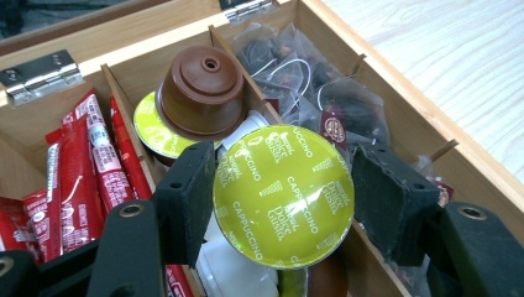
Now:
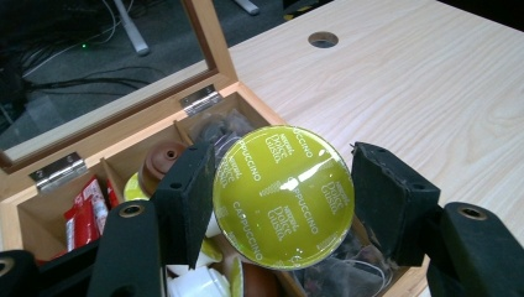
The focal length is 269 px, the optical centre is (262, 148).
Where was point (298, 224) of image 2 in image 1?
moved
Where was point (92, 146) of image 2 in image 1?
[90, 46]
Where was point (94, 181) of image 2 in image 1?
[91, 96]
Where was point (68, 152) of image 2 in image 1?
[55, 49]
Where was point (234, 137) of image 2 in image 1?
[293, 60]
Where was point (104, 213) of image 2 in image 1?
[104, 142]
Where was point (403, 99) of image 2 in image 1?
[497, 49]
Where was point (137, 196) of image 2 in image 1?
[154, 123]
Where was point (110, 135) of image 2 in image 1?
[117, 33]
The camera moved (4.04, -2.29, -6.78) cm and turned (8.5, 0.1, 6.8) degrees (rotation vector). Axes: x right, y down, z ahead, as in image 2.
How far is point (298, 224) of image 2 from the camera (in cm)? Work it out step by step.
Match in image 1: it moved, so can't triangulate
Depth ≈ 9.0 cm
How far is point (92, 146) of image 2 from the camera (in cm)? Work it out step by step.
Match in image 1: (90, 46)
Lens distortion: small
Corrected for the turn = (90, 46) rotated by (-8.5, -0.1, -6.8) degrees = (88, 109)
Disparity in y = 109 − 146 = -37 px
Pixels from centre = 109 − 148 = -39 px
Depth = (focal length × move down − pixels from centre × move ahead) ÷ disparity = (269 × (-2.29) − (-39) × (-6.78)) ÷ (-37) = (-616.01 − 264.42) ÷ (-37) = -880.43 ÷ (-37) = 23.8 cm
